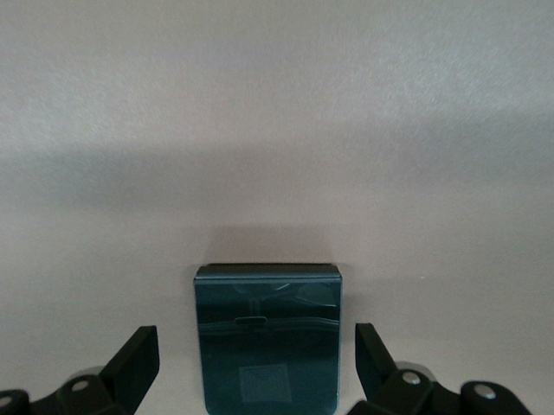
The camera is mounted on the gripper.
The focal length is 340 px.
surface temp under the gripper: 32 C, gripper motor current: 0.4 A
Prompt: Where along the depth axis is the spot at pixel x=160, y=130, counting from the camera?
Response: About 6.2 inches.

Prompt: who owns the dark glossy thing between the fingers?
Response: Can't tell who owns it from a photo.

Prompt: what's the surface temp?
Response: The surface temp is 32 C.

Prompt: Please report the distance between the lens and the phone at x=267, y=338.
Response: Estimated at 6.2 inches.

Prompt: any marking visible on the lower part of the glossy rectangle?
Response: a faint pale square patch

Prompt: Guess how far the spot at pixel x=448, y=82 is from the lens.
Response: Its depth is about 5.9 inches.

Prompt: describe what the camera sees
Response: A dark, glossy, flat rectangular object, possibly a phone, lies on a pale plain surface between two black gripper fingers.

